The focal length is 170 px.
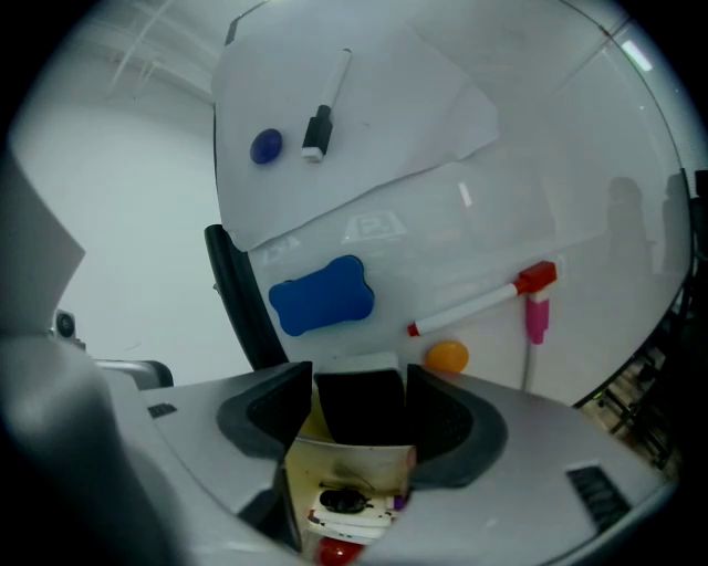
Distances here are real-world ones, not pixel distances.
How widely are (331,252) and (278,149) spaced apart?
0.087m

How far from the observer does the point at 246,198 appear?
110mm

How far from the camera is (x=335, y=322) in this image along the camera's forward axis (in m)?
0.103

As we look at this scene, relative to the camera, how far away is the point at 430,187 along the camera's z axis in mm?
85

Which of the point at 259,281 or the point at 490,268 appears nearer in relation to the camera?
the point at 490,268

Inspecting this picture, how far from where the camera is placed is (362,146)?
87mm

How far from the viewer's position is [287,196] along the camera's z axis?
103 millimetres

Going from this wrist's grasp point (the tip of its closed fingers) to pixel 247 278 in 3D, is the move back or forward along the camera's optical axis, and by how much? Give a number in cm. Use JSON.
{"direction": "forward", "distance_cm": 1.9}

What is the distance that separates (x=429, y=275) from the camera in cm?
9.5

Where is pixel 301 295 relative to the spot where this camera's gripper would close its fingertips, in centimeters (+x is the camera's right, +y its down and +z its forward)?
(-2.9, -4.5, 0.1)

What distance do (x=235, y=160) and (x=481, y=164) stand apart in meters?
0.186

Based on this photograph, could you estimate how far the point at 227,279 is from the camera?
12.3cm

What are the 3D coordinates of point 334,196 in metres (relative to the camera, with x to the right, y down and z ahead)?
(-0.013, -0.055, 0.097)

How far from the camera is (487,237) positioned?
0.083 m

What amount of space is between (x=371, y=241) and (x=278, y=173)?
0.279 feet

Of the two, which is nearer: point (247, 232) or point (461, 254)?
point (461, 254)

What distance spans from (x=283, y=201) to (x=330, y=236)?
43mm

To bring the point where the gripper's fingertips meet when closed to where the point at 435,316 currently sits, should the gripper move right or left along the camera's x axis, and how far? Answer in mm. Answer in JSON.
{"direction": "right", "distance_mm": 57}

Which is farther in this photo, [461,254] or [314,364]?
[314,364]

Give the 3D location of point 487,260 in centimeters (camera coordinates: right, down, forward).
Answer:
(7.9, -1.4, 8.6)

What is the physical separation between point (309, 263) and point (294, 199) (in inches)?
1.78

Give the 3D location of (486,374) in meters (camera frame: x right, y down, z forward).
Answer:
(0.098, 0.068, 0.098)

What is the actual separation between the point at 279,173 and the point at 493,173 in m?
0.142

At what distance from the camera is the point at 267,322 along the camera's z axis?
132 mm

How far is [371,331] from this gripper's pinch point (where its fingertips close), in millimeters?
27
